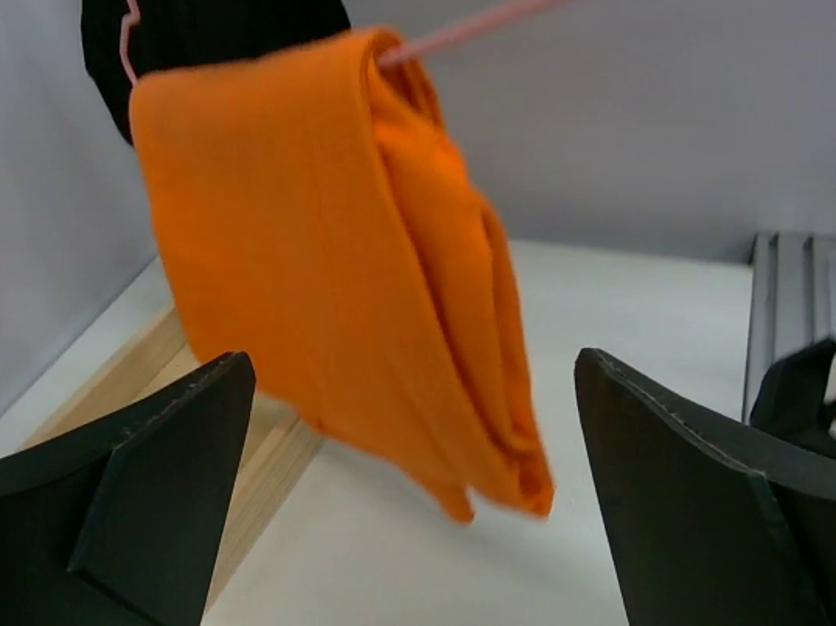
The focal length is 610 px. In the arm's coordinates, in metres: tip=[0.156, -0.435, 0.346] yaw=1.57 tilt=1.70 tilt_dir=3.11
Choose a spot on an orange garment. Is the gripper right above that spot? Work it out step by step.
Orange garment: at (331, 244)
Spot straight below the gripper: below the picture
Error right in the picture ≈ -0.043 m
Error up in the picture ≈ 0.102 m
Picture right, in the arm's axes = (cos(yaw), sin(yaw)) = (cos(1.57), sin(1.57)) = (0.001, 1.000)
Picture up, in the arm's axes = (-sin(yaw), cos(yaw)) = (-1.000, 0.001)
Move = error right × picture right + error up × picture up = -0.043 × (0.001, 1.000) + 0.102 × (-1.000, 0.001) = (-0.102, -0.043) m
New position = tip + move = (0.156, -0.435) + (-0.102, -0.043) = (0.054, -0.478) m
Length of the move = √((-0.102)² + (-0.043)²) = 0.111 m
Lined up (within 0.02 m)? 0.111 ≥ 0.02, so no
